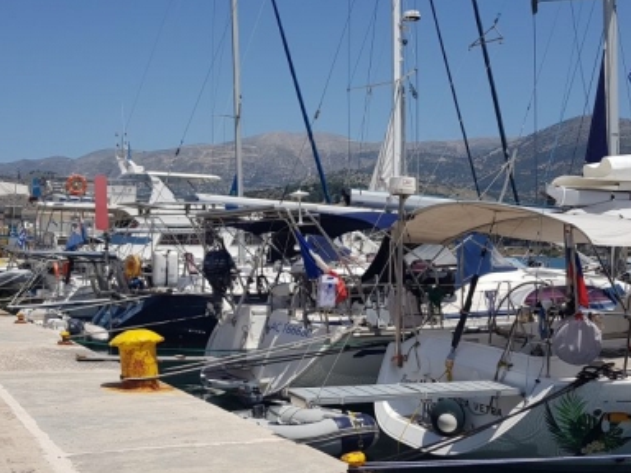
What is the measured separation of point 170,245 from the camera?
31.3m

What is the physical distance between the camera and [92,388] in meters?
12.1

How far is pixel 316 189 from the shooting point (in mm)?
30766

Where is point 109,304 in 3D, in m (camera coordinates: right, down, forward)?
(-5.34, 1.77, 24.01)

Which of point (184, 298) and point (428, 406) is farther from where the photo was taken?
point (184, 298)

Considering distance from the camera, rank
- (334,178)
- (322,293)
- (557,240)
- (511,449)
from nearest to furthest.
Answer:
(511,449)
(557,240)
(322,293)
(334,178)

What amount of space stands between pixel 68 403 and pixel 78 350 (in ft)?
17.8

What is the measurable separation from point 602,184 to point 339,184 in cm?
2373

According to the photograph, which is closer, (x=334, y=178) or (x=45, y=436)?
(x=45, y=436)

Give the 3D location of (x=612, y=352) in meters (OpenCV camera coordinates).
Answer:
(3.57, 1.40, 11.38)

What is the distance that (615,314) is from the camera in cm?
1211

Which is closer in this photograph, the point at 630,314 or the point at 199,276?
the point at 630,314

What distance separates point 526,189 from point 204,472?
128 ft

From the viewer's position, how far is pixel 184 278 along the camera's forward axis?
25.7 metres

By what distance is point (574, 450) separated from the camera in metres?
9.97

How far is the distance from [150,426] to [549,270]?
1201cm

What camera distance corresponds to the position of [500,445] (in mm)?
10070

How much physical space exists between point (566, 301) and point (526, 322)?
0.70 meters

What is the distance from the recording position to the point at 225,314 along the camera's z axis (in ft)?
60.6

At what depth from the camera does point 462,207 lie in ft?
36.8

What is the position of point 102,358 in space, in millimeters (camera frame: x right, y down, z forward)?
(-3484, 2004, 15150)

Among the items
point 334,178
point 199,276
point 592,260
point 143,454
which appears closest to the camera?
point 143,454

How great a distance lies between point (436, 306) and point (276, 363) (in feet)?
8.96
